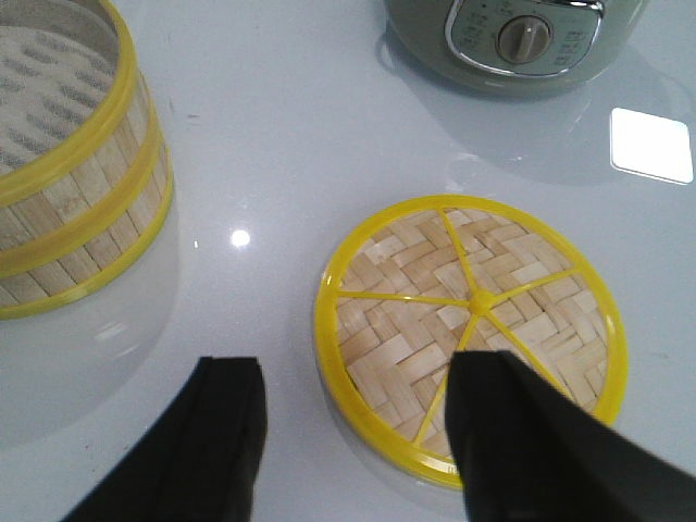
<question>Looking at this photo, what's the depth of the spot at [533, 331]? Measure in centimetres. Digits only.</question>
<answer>36.3</answer>
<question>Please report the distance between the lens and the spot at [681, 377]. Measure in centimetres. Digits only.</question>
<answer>39.5</answer>
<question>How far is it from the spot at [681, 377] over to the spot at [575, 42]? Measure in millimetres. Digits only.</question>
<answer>274</answer>
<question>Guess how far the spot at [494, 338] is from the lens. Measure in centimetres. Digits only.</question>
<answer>35.5</answer>
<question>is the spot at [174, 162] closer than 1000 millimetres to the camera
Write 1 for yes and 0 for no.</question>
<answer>1</answer>
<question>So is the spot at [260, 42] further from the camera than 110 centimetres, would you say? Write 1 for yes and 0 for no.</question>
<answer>0</answer>
